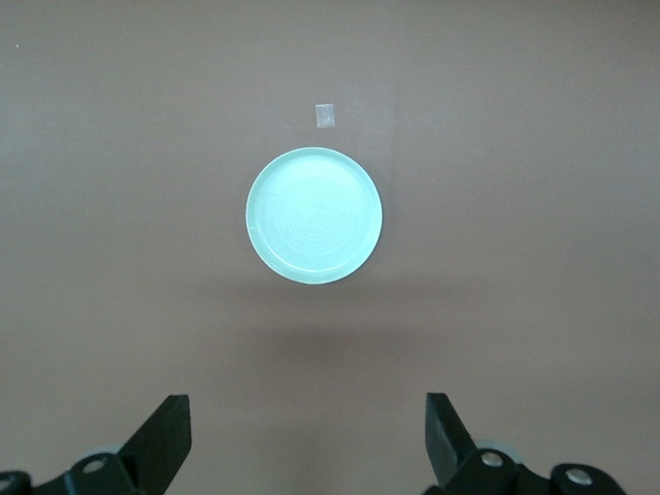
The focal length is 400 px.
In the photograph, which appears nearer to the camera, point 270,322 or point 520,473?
point 520,473

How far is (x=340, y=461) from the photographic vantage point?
0.611m

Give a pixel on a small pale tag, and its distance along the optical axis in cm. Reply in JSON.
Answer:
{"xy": [325, 114], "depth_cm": 53.3}

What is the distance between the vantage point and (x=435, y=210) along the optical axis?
1.797 feet

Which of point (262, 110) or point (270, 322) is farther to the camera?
point (270, 322)

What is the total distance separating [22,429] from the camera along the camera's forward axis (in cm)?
62.2

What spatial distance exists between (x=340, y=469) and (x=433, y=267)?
1.128 feet

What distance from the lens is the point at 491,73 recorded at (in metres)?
0.517

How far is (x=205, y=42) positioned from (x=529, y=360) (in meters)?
0.629

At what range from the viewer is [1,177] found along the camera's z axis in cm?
56.1

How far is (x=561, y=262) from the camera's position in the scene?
552 millimetres

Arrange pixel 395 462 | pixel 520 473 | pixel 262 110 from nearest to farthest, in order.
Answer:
pixel 520 473 < pixel 262 110 < pixel 395 462

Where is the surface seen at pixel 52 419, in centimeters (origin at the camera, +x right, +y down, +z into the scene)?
(-43.8, 26.1, 61.7)

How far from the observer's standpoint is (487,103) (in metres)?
0.523

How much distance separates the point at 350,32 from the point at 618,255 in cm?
47.2

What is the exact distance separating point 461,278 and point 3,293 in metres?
0.670

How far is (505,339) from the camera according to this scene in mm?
572

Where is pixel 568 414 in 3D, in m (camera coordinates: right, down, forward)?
(0.348, 0.240, 0.585)
